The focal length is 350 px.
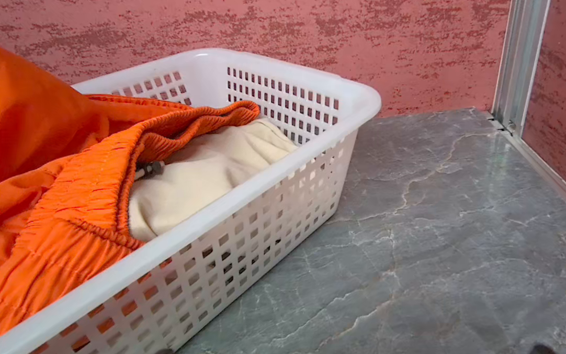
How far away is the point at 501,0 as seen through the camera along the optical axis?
1.294ft

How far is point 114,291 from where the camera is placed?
0.16m

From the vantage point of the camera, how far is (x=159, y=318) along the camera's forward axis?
0.655ft

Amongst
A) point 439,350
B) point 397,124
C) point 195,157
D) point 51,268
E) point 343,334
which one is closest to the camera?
point 51,268

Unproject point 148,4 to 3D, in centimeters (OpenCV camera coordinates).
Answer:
(-14.7, -18.4, 43.1)

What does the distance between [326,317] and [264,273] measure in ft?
0.18

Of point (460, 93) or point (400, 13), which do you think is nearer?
point (400, 13)

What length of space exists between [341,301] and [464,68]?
1.175 feet

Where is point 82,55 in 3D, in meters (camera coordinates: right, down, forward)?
(-0.232, -0.137, 0.470)

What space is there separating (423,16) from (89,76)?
41.9 centimetres

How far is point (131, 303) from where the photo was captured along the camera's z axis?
18.0 centimetres

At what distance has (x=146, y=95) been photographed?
395 millimetres

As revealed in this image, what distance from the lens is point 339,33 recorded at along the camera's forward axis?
16.97 inches

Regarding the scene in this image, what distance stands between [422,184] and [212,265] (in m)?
0.22

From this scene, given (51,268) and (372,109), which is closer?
(51,268)

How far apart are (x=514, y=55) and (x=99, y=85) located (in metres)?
0.47

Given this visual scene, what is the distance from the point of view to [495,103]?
45.7 cm

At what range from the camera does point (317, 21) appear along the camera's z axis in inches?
16.77

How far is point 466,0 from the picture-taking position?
1.308 feet

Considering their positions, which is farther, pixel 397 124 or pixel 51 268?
pixel 397 124

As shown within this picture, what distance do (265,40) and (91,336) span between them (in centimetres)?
35.5

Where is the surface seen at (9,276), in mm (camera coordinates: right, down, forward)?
(-107, 37, 166)

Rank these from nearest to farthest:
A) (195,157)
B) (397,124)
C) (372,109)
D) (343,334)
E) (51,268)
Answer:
1. (51,268)
2. (343,334)
3. (372,109)
4. (195,157)
5. (397,124)
